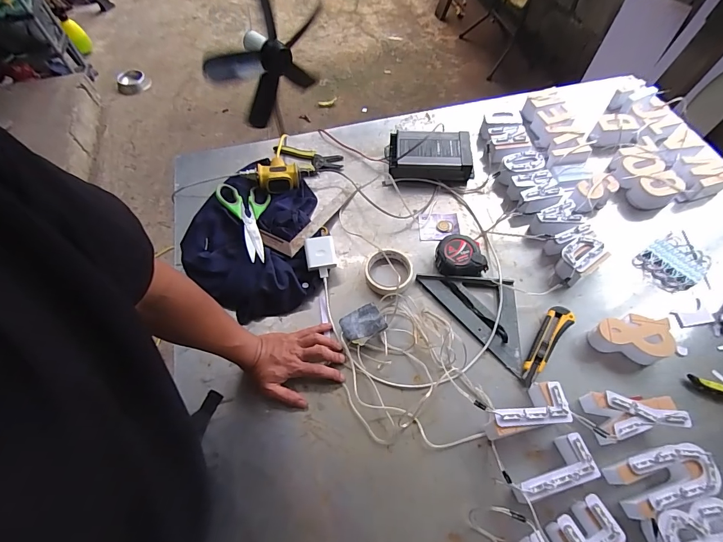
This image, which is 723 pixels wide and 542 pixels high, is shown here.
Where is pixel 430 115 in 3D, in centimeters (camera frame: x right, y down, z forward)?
(18.0, -40.2, 95.9)

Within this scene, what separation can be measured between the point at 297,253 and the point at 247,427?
307 mm

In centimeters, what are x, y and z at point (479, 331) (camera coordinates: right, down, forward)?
(20.7, 10.6, 65.2)

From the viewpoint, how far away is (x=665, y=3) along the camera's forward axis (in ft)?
5.202

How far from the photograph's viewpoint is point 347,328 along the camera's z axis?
2.083ft

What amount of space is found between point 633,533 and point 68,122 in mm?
2872

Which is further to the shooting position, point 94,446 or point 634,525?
point 634,525

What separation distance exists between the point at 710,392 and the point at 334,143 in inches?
33.89

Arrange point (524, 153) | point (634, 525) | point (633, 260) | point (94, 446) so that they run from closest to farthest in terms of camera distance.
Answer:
point (94, 446) < point (634, 525) < point (633, 260) < point (524, 153)

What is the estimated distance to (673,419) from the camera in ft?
1.751

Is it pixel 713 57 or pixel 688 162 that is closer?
pixel 688 162

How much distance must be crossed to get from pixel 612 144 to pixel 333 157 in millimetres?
644

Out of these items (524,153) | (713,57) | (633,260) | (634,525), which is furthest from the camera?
(713,57)

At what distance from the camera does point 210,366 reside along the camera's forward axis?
0.629m

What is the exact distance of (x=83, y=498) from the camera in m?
0.245

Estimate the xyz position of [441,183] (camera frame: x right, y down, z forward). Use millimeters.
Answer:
(179, -195, 827)

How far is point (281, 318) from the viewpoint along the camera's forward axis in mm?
675

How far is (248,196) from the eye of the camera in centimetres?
77.6

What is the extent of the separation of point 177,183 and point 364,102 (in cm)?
171.8

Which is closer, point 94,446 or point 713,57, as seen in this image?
point 94,446

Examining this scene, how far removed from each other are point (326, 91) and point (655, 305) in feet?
6.828

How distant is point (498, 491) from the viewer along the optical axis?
530mm

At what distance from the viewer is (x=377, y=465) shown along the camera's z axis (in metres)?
0.554
